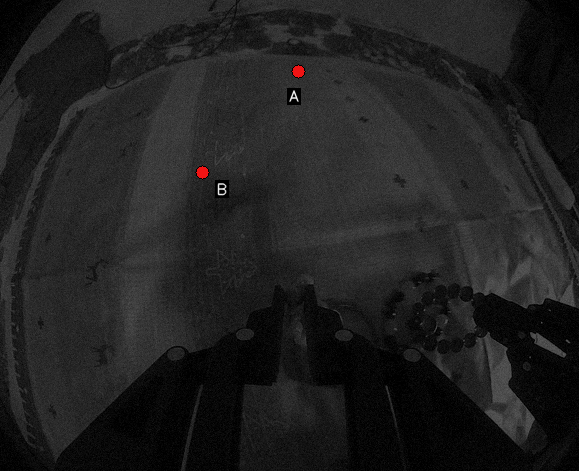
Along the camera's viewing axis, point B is 0.212 m out.
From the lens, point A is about 0.326 m away.
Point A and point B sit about 0.284 m from each other.
